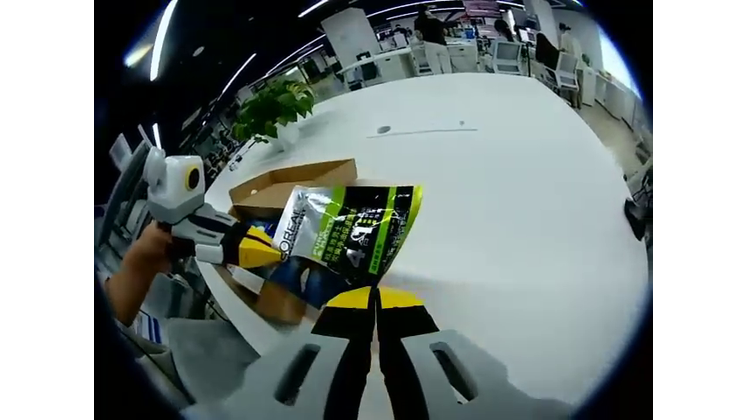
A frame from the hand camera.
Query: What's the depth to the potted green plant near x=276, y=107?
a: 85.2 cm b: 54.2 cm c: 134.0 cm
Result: b: 54.2 cm
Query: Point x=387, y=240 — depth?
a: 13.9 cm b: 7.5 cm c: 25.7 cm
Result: a: 13.9 cm
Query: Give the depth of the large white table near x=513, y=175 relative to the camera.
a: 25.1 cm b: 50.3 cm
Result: a: 25.1 cm
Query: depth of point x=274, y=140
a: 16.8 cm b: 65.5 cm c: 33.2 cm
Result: b: 65.5 cm
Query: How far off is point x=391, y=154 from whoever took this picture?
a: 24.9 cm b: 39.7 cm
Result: b: 39.7 cm
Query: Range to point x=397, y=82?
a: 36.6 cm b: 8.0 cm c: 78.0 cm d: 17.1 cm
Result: c: 78.0 cm
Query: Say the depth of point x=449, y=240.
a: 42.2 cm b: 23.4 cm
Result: b: 23.4 cm
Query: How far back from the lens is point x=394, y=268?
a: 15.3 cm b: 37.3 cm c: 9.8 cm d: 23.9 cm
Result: d: 23.9 cm
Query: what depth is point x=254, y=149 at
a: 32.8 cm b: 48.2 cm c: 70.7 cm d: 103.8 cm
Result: d: 103.8 cm
